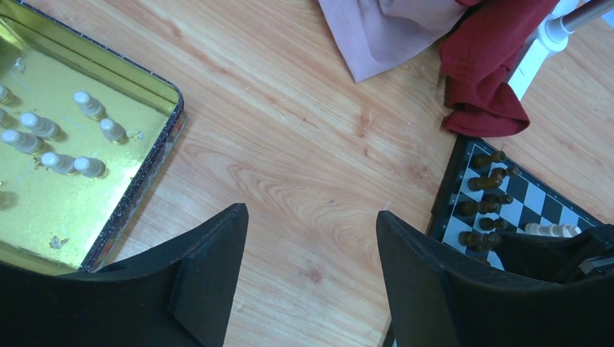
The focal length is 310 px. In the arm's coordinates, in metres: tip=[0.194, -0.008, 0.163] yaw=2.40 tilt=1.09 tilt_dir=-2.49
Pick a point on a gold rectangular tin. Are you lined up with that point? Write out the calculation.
Gold rectangular tin: at (66, 212)
Spot straight below the gripper: (259, 225)
Gap right in the image ≈ -0.154 m
Gap up in the image ≈ 0.005 m
Image right, in the arm's axes = (cos(yaw), sin(yaw)) = (cos(2.40), sin(2.40)) = (-0.737, 0.675)
Image up, in the arm's axes = (-sin(yaw), cos(yaw)) = (-0.675, -0.737)
Move = gap right * image right + gap up * image up = -0.154 * (-0.737, 0.675) + 0.005 * (-0.675, -0.737) = (0.110, -0.108) m
New position = tip + move = (0.194, -0.008) + (0.110, -0.108) = (0.304, -0.116) m
Length of the move = sqrt(0.110^2 + (-0.108)^2) = 0.154 m
Lined up (within 0.02 m)? 0.154 >= 0.02, so no
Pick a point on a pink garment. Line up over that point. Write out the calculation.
Pink garment: at (384, 30)
Spot straight below the gripper: (259, 225)
Gap right in the image ≈ 0.123 m
Gap up in the image ≈ 0.216 m
Image right, in the arm's axes = (cos(yaw), sin(yaw)) = (cos(2.40), sin(2.40)) = (-0.737, 0.675)
Image up, in the arm's axes = (-sin(yaw), cos(yaw)) = (-0.675, -0.737)
Move = gap right * image right + gap up * image up = 0.123 * (-0.737, 0.675) + 0.216 * (-0.675, -0.737) = (-0.236, -0.076) m
New position = tip + move = (0.194, -0.008) + (-0.236, -0.076) = (-0.042, -0.084) m
Length of the move = sqrt((-0.236)^2 + (-0.076)^2) = 0.248 m
Already lined up (within 0.02 m)? 0.248 >= 0.02, so no
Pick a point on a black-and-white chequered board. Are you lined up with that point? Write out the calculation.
Black-and-white chequered board: at (540, 206)
Spot straight below the gripper: (259, 225)
Gap right in the image ≈ 0.352 m
Gap up in the image ≈ 0.033 m
Image right, in the arm's axes = (cos(yaw), sin(yaw)) = (cos(2.40), sin(2.40)) = (-0.737, 0.675)
Image up, in the arm's axes = (-sin(yaw), cos(yaw)) = (-0.675, -0.737)
Move = gap right * image right + gap up * image up = 0.352 * (-0.737, 0.675) + 0.033 * (-0.675, -0.737) = (-0.282, 0.213) m
New position = tip + move = (0.194, -0.008) + (-0.282, 0.213) = (-0.088, 0.205) m
Length of the move = sqrt((-0.282)^2 + 0.213^2) = 0.353 m
Lined up (within 0.02 m)? 0.353 >= 0.02, so no
